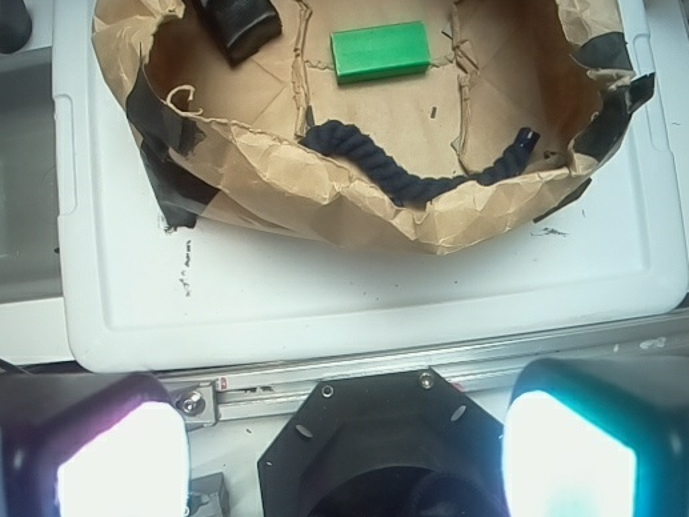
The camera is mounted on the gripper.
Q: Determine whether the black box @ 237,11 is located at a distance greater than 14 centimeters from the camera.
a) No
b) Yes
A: b
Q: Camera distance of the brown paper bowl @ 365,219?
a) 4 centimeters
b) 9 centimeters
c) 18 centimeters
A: c
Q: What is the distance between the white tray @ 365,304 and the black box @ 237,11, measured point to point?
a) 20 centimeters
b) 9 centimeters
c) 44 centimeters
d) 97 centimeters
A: a
